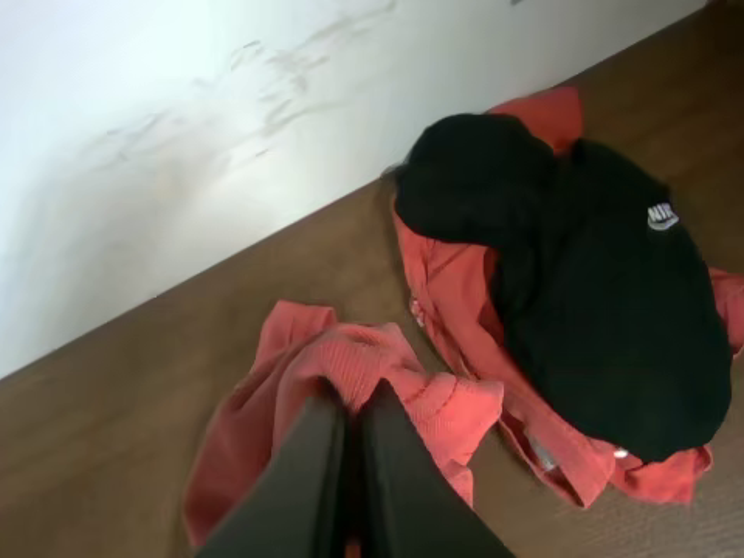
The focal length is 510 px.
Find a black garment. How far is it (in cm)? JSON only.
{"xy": [600, 289], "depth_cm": 36.8}
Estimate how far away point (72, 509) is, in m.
0.498
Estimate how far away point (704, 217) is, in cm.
43.2
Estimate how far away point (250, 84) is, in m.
0.388
